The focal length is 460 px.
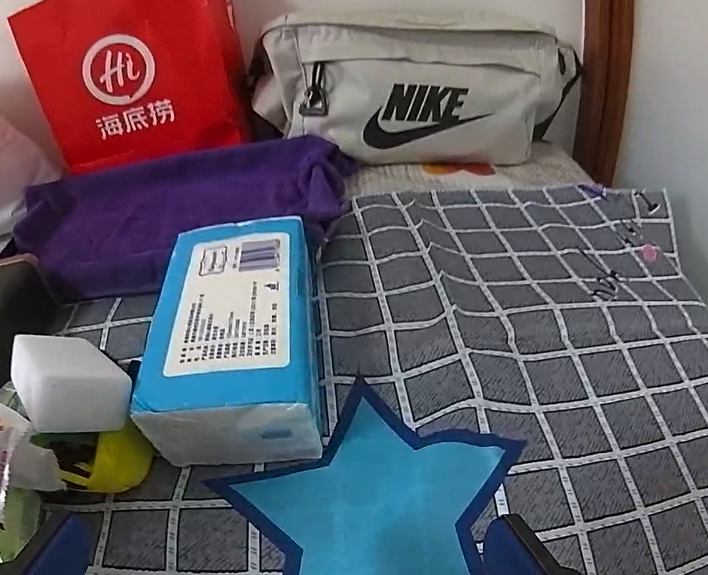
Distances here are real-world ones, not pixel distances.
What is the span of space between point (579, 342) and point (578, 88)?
0.50 m

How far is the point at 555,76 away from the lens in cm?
48.2

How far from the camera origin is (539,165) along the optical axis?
53.0 cm

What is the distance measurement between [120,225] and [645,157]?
2.182 feet

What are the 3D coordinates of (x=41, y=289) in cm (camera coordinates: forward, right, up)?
(32.1, -25.4, 1.0)

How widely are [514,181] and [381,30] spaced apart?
0.699 ft

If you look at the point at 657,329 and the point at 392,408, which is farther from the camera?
the point at 657,329

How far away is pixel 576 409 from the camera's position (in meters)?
0.25

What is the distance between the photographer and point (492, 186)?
0.47 meters

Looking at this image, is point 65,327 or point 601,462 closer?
point 601,462

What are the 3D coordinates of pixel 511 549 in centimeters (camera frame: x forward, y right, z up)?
(8.9, 3.8, -5.7)

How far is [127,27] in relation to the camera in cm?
39.7

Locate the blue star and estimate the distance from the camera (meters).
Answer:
(376, 533), 0.198 meters

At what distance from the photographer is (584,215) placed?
42.8 centimetres

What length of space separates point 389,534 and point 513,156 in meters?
0.45

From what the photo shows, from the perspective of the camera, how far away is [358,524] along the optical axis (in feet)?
0.67

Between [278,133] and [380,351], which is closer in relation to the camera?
[380,351]

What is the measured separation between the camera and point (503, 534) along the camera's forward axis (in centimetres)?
9.3
